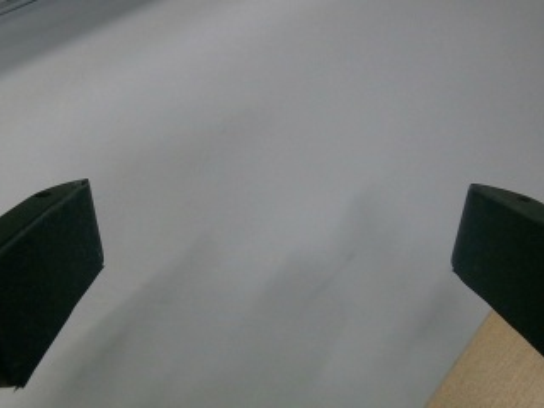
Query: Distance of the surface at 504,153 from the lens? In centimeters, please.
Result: I'd estimate 16.5 cm.
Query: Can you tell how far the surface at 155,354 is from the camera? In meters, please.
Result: 0.110 m or so.
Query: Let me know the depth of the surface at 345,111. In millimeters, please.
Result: That's 168 mm.
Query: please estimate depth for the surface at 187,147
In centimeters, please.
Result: It's 15.0 cm away.
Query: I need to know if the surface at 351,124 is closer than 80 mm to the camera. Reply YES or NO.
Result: NO
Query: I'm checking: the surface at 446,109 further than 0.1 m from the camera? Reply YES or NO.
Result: YES
